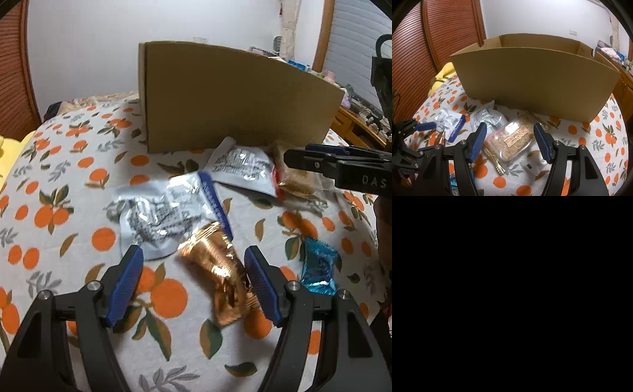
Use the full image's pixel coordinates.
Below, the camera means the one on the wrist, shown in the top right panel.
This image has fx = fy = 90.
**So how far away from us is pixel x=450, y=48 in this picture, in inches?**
25.5 inches.

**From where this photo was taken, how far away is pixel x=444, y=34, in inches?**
Roughly 20.6 inches from the viewpoint.

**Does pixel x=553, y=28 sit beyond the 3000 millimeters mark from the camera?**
No

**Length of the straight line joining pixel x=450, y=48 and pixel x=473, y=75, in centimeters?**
~82.4 centimeters

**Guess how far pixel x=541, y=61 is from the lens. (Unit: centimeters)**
Approximately 9.7 centimeters.

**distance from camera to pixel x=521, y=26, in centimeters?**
It's roughly 145.0 centimeters from the lens.

